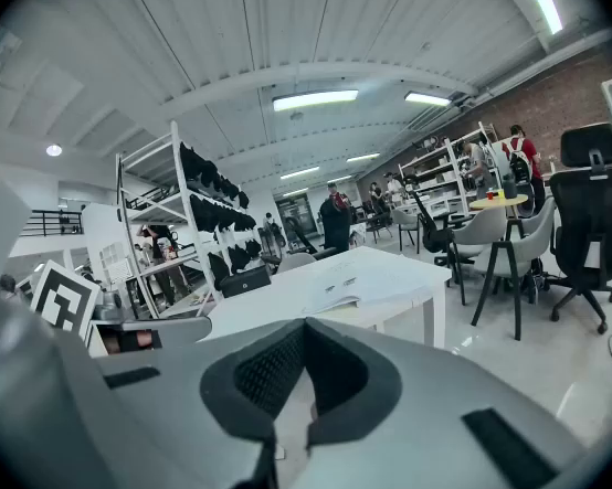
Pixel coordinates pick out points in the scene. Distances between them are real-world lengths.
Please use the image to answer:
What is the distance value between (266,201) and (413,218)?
384.8 centimetres

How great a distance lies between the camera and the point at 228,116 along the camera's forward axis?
6.357 feet

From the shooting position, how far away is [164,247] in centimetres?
100.1

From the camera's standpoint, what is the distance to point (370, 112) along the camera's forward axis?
2715 millimetres

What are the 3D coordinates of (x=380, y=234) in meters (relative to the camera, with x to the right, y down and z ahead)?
(2.076, -0.268, 4.403)

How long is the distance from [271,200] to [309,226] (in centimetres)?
139.5

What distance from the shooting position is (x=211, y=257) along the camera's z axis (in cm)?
99.5

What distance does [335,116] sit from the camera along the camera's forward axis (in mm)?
2695

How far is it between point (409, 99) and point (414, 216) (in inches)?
78.02

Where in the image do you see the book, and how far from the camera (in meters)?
(339, 288), 0.456 meters

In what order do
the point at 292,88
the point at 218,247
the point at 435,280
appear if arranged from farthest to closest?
the point at 292,88 → the point at 218,247 → the point at 435,280

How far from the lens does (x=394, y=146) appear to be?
4.34 metres

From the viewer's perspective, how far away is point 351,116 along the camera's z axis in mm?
2782

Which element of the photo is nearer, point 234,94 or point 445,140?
point 234,94

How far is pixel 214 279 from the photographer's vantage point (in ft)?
3.20

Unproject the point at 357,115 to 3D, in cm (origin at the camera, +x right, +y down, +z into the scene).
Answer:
(105.0, -262.3, 278.0)

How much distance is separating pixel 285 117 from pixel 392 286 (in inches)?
121.45

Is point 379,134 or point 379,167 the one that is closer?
point 379,134
